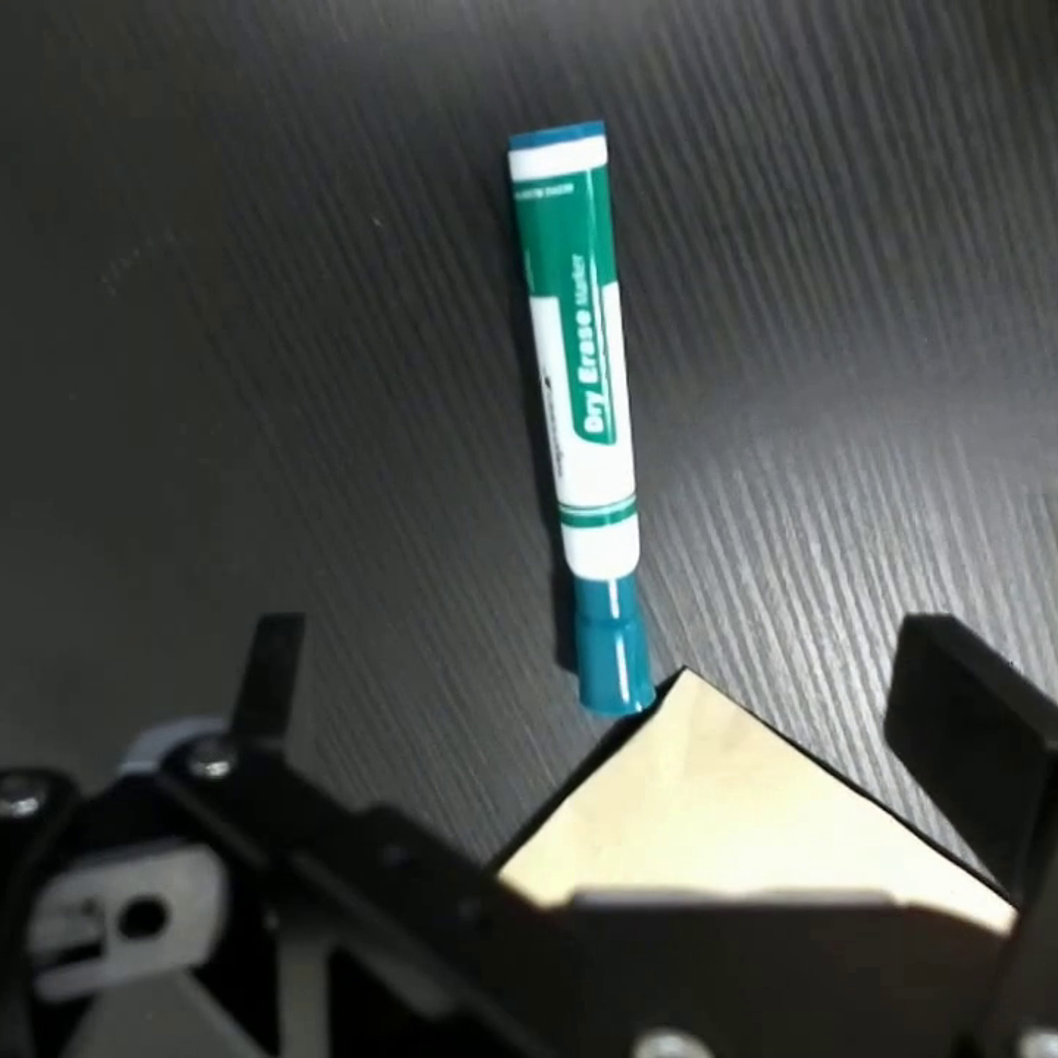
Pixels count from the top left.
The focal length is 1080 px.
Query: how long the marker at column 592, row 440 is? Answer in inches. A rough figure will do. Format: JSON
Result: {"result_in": 5}
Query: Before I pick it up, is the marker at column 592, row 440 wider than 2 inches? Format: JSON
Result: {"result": false}
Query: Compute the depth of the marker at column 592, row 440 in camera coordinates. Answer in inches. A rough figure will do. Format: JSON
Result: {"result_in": 9}
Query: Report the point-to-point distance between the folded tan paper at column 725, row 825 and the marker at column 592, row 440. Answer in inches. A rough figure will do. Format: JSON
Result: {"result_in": 5}
